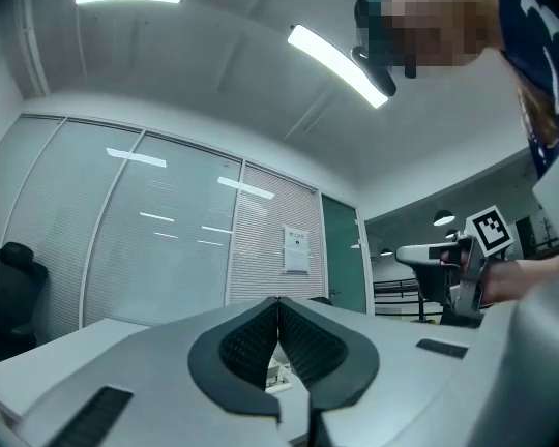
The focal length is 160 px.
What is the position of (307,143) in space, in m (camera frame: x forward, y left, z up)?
(2.314, -0.455, 1.281)

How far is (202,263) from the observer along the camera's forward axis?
111.0 centimetres

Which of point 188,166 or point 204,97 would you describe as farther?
point 204,97

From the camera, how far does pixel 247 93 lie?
1849 millimetres

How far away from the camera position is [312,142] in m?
2.380

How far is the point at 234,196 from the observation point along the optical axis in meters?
1.416

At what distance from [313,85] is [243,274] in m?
2.599

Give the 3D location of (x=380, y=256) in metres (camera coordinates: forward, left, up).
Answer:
(6.216, -4.500, -1.452)

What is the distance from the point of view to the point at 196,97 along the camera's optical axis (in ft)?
4.900

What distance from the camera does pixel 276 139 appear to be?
6.481 feet

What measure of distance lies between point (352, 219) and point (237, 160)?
74.22 inches

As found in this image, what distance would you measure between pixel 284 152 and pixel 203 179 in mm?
1136

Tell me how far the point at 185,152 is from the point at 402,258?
1.679 metres

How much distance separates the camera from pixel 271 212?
1581 millimetres

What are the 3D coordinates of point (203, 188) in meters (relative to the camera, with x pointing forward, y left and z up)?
(1.277, 0.669, 0.307)

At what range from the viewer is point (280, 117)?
2.154 m

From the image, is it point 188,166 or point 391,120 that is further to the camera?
point 391,120

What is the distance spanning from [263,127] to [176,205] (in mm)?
1529

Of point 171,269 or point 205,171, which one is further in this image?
point 205,171

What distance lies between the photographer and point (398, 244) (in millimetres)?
5237

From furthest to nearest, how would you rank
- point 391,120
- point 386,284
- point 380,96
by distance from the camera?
point 386,284, point 391,120, point 380,96

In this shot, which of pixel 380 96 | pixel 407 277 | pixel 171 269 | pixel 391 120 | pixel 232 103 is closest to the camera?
pixel 171 269

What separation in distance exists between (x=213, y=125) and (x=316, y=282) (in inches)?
82.19
